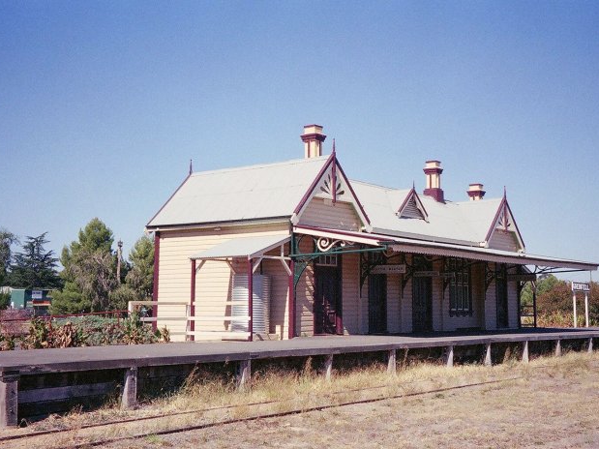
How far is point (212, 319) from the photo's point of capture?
18.8 m

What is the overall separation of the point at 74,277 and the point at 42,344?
38.5m

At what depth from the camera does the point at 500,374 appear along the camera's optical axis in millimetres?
18390

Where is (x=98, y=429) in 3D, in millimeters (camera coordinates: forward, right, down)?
(9881, -2560, 2604)

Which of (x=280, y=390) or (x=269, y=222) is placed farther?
(x=269, y=222)

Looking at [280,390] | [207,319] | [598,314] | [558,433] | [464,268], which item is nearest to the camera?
[558,433]

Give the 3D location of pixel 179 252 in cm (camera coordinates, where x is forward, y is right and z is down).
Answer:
(2261, -350, 80)

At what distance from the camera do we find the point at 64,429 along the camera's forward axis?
9896 mm

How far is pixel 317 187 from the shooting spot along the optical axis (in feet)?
69.8

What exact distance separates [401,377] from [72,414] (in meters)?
7.71

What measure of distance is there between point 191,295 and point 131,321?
91.9 inches

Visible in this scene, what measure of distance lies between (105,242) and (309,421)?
48738mm

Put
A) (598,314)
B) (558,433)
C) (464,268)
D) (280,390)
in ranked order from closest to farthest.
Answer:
(558,433)
(280,390)
(464,268)
(598,314)

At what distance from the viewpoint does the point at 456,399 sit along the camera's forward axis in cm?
1383

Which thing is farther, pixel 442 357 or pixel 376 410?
pixel 442 357

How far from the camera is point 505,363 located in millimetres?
21095

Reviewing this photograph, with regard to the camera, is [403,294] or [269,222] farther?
[403,294]

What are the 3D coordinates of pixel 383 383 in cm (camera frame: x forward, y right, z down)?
(1558, 170, 321)

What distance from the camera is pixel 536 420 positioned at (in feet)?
38.0

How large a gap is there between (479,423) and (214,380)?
181 inches

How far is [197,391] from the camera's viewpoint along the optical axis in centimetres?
1276

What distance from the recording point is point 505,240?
3195 cm

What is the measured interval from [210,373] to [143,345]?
4.17 m
